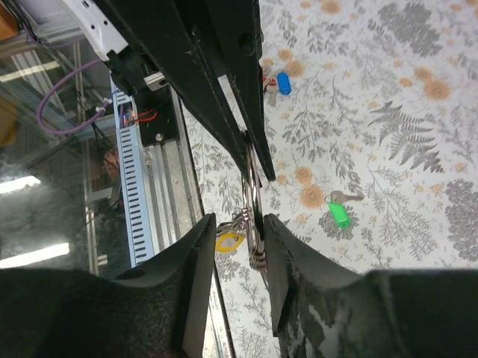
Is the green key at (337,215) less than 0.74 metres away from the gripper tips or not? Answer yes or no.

yes

